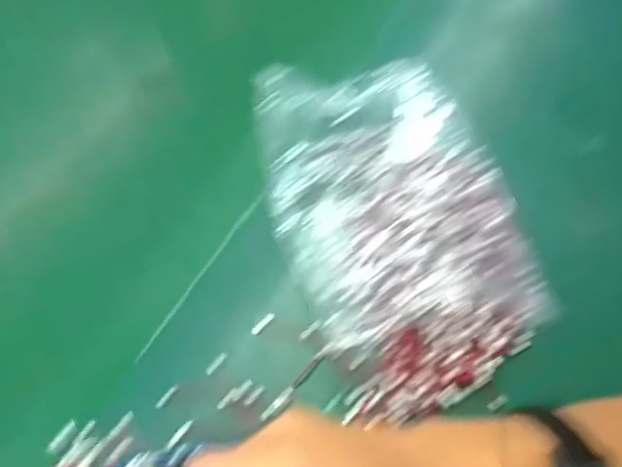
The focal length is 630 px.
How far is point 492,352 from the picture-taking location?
38.5 cm

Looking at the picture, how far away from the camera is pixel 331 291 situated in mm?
422

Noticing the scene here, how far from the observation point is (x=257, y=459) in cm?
25.4

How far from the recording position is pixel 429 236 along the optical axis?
0.402m

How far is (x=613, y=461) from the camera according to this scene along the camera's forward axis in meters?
0.412

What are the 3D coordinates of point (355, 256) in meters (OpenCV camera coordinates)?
(0.031, 0.017, 0.423)

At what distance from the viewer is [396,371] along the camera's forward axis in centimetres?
38.3

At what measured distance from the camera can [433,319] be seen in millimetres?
387

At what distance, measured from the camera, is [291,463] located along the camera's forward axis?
0.251m

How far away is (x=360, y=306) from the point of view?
39.4 cm
